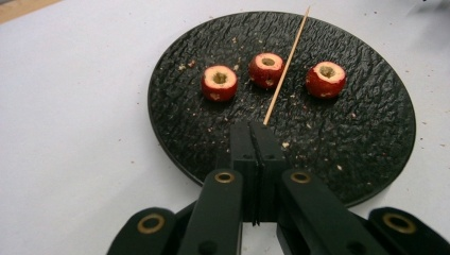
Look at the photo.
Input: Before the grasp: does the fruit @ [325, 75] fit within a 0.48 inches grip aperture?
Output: No.
